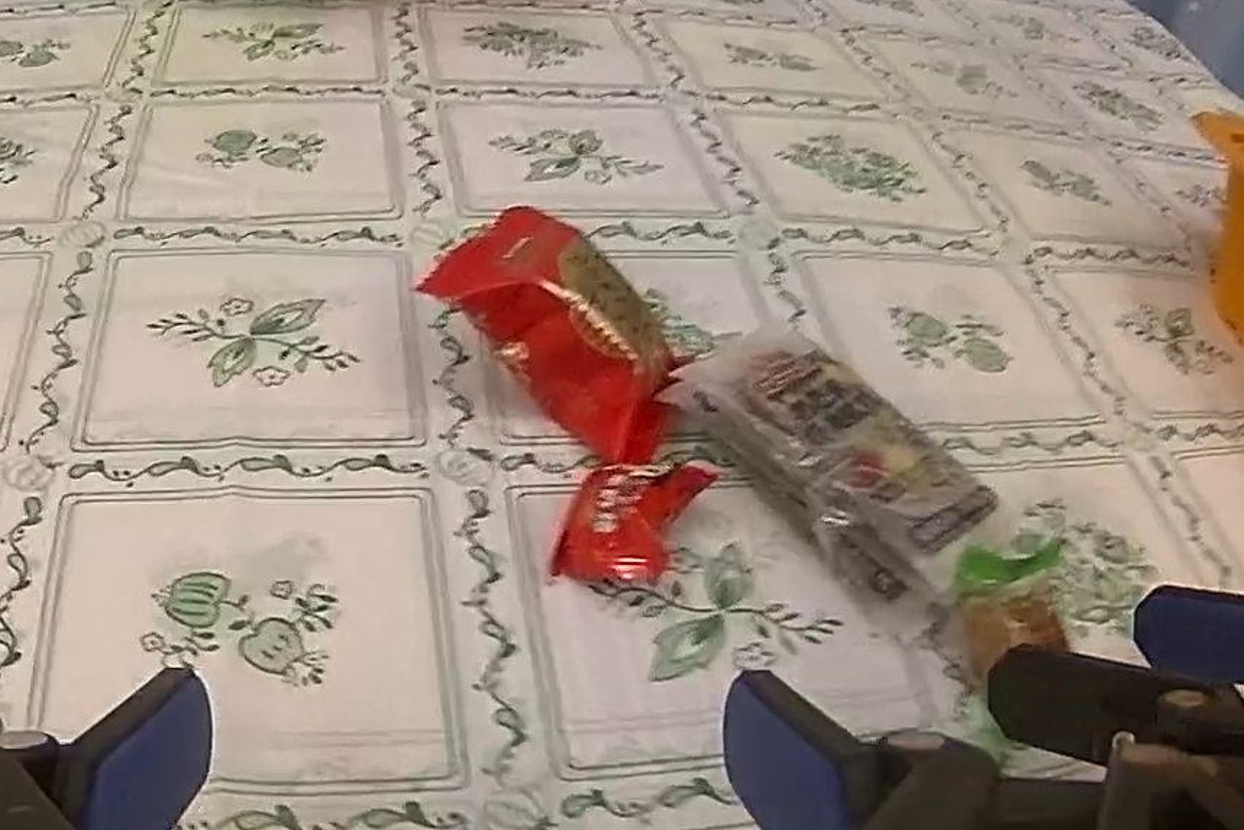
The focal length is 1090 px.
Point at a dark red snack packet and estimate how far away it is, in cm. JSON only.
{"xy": [559, 316], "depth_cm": 24.0}
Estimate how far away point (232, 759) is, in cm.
18.9
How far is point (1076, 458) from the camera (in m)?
0.265
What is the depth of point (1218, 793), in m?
0.076
